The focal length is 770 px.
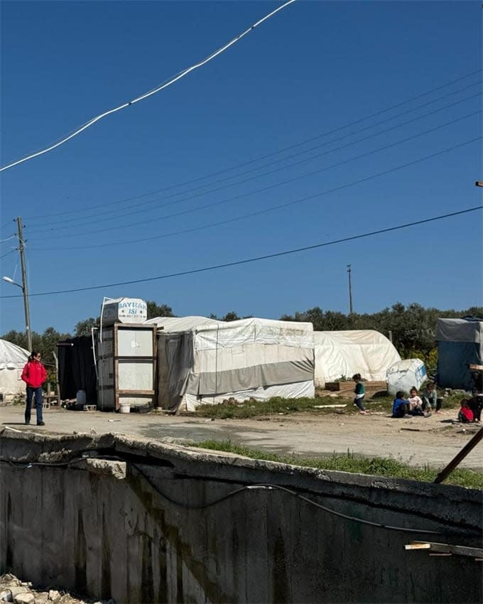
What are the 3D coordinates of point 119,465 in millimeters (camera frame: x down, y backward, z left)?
(1894, -8883, 1409)

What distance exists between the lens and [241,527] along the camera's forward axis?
23.7ft

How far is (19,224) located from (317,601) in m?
41.2

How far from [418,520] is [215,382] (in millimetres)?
19001

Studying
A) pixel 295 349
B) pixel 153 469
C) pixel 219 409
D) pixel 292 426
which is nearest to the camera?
pixel 153 469

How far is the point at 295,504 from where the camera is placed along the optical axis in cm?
662

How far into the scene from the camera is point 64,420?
67.2 ft

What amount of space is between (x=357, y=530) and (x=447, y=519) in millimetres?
901

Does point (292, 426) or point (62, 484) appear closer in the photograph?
point (62, 484)

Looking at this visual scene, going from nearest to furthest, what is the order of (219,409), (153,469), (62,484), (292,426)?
(153,469)
(62,484)
(292,426)
(219,409)

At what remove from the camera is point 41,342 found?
2628 inches

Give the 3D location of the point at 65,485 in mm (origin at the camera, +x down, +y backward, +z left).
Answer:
(2425, -10141, 2322)

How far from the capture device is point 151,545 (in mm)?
8539

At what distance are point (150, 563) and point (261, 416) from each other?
12.5m

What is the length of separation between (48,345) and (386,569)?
205 feet

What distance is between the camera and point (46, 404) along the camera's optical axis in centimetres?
2828

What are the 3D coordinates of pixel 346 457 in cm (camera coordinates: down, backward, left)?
(178, -878, -120)

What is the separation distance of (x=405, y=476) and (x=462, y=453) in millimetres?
1966

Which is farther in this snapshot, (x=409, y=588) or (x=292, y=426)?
(x=292, y=426)

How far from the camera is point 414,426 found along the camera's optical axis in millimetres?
17234

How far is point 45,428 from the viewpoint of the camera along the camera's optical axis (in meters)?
15.4

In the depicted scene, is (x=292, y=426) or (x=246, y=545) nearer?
(x=246, y=545)

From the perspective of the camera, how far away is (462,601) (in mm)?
5234
